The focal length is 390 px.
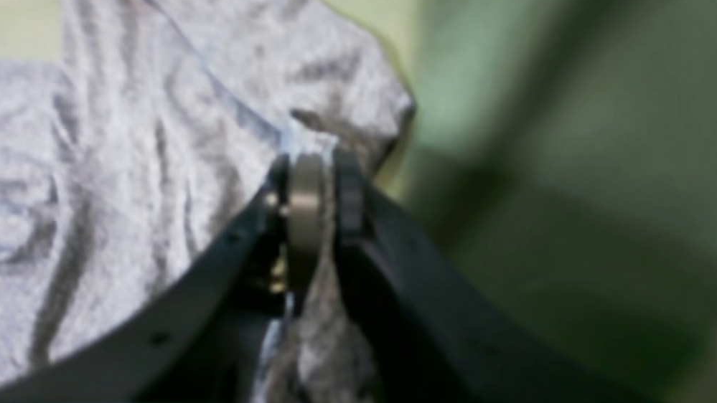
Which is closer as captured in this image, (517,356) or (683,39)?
(517,356)

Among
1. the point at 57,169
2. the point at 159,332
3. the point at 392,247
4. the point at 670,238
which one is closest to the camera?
the point at 159,332

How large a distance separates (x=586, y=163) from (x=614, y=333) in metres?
0.056

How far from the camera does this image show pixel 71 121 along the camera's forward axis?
0.687 ft

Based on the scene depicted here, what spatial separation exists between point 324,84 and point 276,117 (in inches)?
1.03

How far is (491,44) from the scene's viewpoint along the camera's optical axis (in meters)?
0.162

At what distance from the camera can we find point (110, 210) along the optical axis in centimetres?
18.7

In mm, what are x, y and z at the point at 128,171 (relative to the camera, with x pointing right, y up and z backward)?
(-118, 15, -192)

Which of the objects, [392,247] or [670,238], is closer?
[392,247]

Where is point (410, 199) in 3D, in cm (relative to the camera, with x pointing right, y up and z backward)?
(2.0, 0.1, -15.5)

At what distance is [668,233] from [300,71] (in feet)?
0.493

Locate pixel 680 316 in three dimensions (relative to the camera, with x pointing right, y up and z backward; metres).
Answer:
(0.097, -0.035, -0.127)

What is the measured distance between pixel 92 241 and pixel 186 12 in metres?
0.130

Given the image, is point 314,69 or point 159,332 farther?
point 314,69

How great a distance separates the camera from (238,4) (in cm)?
19.7

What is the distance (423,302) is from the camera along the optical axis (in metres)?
0.068

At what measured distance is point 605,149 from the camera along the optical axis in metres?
0.144

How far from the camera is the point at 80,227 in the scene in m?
0.186

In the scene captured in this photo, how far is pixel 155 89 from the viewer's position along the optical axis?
200 millimetres

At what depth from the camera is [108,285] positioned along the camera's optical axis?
172 millimetres

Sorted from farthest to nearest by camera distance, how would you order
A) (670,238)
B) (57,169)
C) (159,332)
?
(57,169)
(670,238)
(159,332)

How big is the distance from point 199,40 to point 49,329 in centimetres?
15.9

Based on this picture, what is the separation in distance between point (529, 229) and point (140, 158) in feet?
0.592
